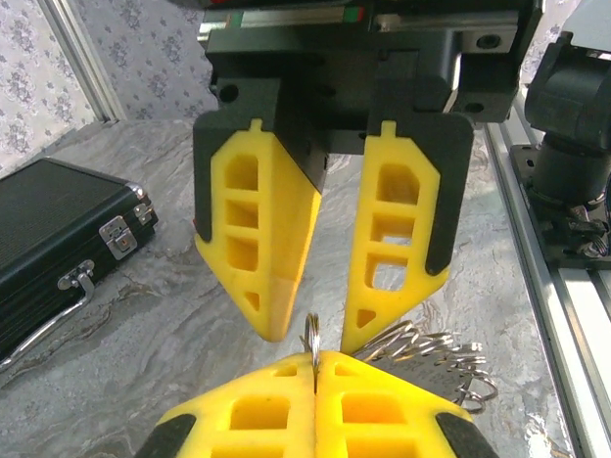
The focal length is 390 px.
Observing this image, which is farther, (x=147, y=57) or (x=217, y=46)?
(x=147, y=57)

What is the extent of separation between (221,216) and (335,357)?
0.05m

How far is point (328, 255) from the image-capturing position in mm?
376

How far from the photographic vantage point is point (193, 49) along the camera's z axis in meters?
0.70

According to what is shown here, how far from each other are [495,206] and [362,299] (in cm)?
34.6

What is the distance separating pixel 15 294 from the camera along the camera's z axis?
0.32 meters

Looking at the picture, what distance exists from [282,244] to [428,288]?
45 mm

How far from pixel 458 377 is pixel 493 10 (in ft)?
0.37

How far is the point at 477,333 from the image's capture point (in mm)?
289

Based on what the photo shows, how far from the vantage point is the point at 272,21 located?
109mm

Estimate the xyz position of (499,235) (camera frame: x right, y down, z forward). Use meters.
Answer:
(0.185, 0.006, 0.364)

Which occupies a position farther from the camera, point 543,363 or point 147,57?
point 147,57

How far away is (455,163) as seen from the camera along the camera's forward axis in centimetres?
9.2

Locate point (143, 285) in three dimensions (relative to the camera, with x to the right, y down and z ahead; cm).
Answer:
(-16.0, 5.6, 37.8)

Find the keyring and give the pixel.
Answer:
(435,352)

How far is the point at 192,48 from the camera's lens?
0.70 m

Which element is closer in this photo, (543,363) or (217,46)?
(217,46)

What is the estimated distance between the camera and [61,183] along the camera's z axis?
422mm
